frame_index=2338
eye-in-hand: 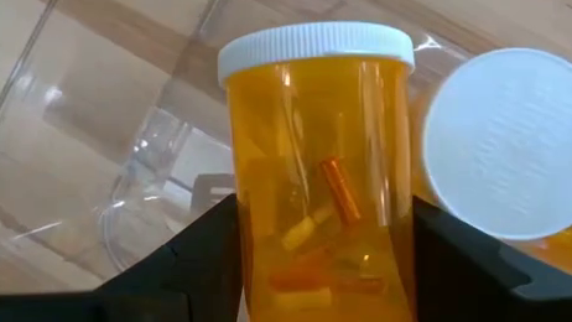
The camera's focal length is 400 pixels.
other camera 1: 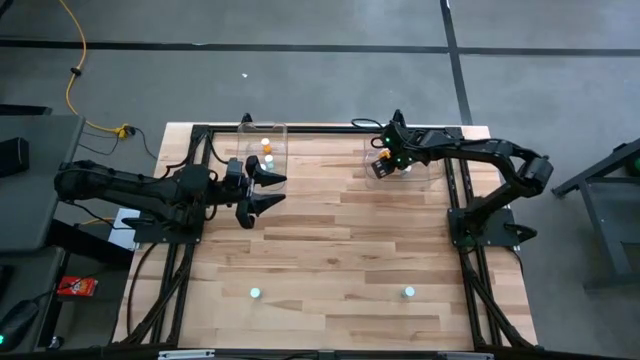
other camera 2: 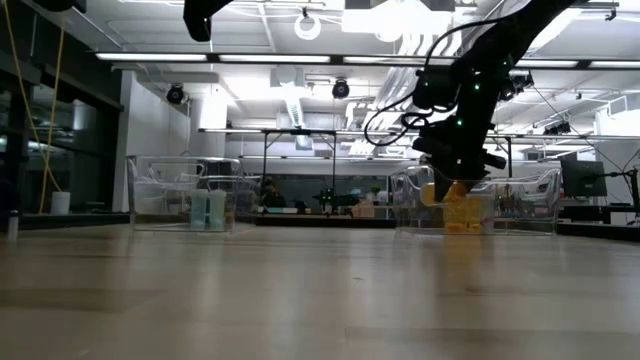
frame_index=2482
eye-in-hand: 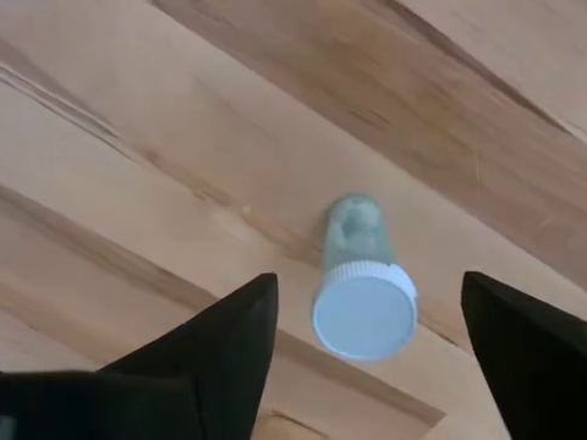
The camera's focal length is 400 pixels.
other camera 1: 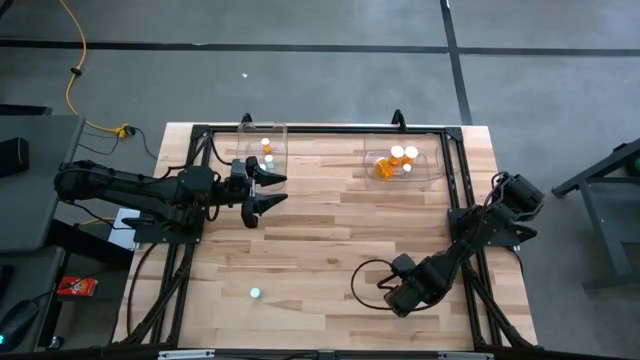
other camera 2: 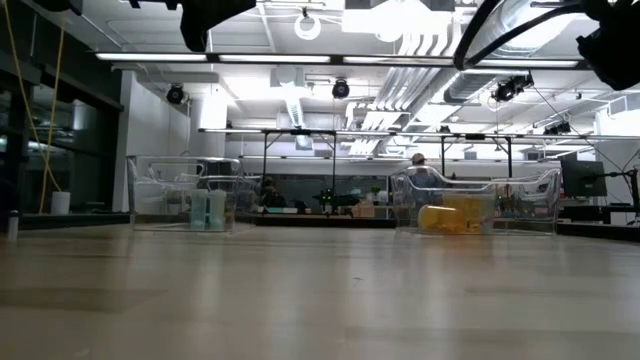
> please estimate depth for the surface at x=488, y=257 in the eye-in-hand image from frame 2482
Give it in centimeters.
15.5 cm
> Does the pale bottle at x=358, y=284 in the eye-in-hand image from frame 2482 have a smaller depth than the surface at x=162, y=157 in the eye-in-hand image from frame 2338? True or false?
true
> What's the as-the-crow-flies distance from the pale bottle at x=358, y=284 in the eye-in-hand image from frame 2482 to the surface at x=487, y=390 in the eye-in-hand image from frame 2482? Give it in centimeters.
13.6 cm
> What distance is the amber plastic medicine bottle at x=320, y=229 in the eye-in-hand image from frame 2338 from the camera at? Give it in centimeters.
7.8 cm
